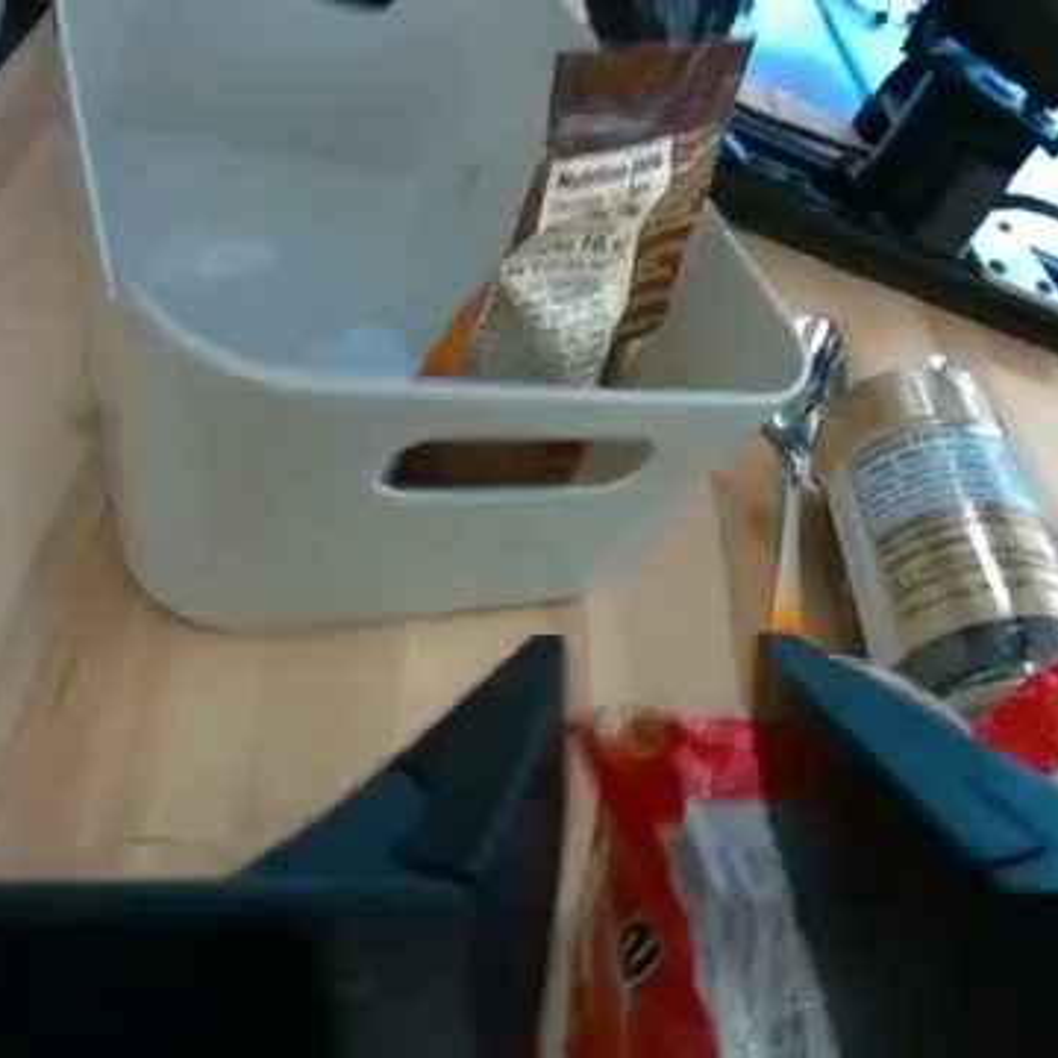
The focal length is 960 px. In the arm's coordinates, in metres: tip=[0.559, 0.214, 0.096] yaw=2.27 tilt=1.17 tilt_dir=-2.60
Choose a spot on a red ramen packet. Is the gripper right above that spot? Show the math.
Red ramen packet: at (695, 985)
Going straight down, the gripper lands at: (679, 689)
Offset right in the image ≈ 0.001 m
Offset up in the image ≈ -0.032 m
Image right, in the arm's axes = (cos(yaw), sin(yaw)) = (cos(2.27), sin(2.27)) = (-0.644, 0.765)
Image up, in the arm's axes = (-sin(yaw), cos(yaw)) = (-0.765, -0.644)
Move = offset right × image right + offset up × image up = 0.001 × (-0.644, 0.765) + (-0.032) × (-0.765, -0.644) = (0.024, 0.021) m
Goal = tip + move = (0.559, 0.214) + (0.024, 0.021) = (0.583, 0.235) m
Distance to move = √(0.024² + 0.021²) = 0.032 m
Lined up (within 0.02 m)? 0.032 ≥ 0.02, so no
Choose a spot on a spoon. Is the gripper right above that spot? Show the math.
Spoon: at (800, 465)
Going straight down, the gripper lands at: (679, 689)
Offset right in the image ≈ 0.099 m
Offset up in the image ≈ 0.175 m
Image right, in the arm's axes = (cos(yaw), sin(yaw)) = (cos(2.27), sin(2.27)) = (-0.644, 0.765)
Image up, in the arm's axes = (-sin(yaw), cos(yaw)) = (-0.765, -0.644)
Move = offset right × image right + offset up × image up = 0.099 × (-0.644, 0.765) + 0.175 × (-0.765, -0.644) = (-0.198, -0.037) m
Goal = tip + move = (0.559, 0.214) + (-0.198, -0.037) = (0.361, 0.177) m
Distance to move = √((-0.198)² + (-0.037)²) = 0.201 m
Lined up (within 0.02 m)? 0.201 ≥ 0.02, so no
